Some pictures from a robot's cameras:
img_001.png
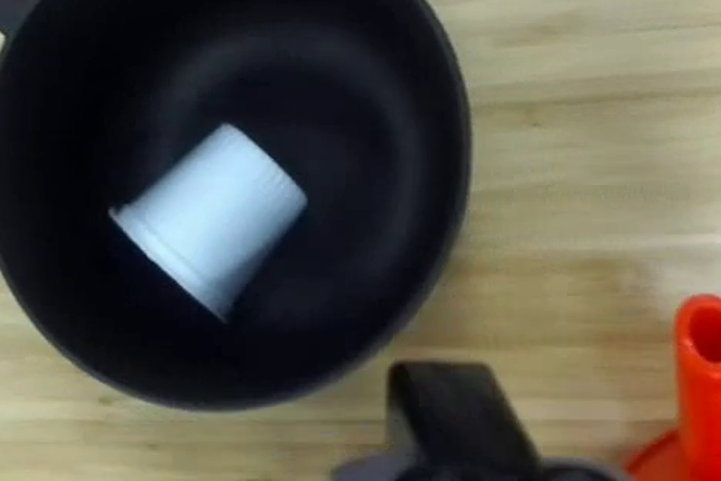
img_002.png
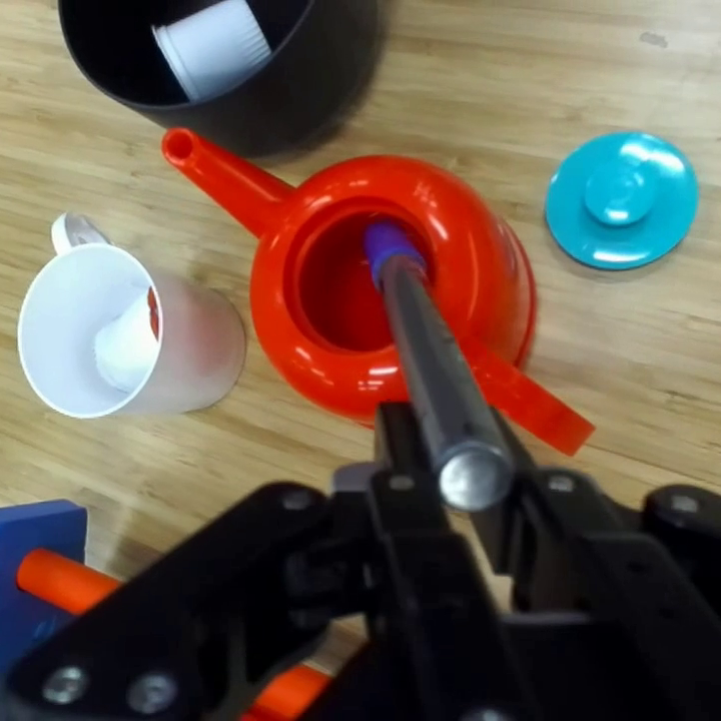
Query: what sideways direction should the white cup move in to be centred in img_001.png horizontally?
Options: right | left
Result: right
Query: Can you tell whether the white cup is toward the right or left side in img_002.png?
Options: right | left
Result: left
